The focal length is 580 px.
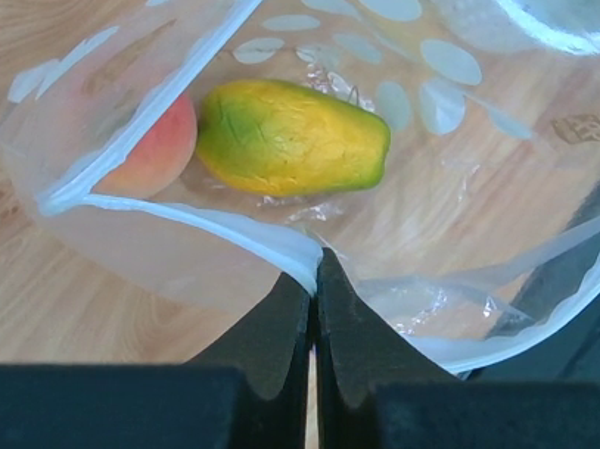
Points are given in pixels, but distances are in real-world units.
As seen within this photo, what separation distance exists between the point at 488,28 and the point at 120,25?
22.1cm

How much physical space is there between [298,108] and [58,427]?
270 mm

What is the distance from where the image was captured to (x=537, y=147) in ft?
1.338

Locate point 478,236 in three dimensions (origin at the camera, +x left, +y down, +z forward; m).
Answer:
(-0.122, 0.008, 0.392)

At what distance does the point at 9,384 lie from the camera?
34 mm

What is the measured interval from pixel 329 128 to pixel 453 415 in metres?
0.270

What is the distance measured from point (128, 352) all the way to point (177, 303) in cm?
3.7

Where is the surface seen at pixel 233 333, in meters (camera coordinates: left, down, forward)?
(0.010, 0.017, 0.092)

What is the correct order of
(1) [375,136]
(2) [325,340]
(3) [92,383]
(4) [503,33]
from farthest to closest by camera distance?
(4) [503,33]
(1) [375,136]
(2) [325,340]
(3) [92,383]

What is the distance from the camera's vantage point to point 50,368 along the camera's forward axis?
0.034 meters

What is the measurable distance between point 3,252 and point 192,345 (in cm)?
11.3

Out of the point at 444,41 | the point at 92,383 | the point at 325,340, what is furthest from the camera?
the point at 444,41

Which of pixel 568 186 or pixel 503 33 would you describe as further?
pixel 568 186

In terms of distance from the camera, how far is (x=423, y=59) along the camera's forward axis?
37.6cm

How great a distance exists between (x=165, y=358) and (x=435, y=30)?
0.860ft

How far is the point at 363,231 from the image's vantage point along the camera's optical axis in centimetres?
36.8

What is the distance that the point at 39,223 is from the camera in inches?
11.44

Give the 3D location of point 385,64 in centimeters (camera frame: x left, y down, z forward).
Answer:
(-5.6, -10.6, 37.0)

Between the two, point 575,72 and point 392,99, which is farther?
point 575,72

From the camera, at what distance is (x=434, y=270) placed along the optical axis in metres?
0.381

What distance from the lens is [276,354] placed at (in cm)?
8.3

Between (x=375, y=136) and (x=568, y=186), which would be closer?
(x=375, y=136)

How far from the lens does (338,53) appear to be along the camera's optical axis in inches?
14.18
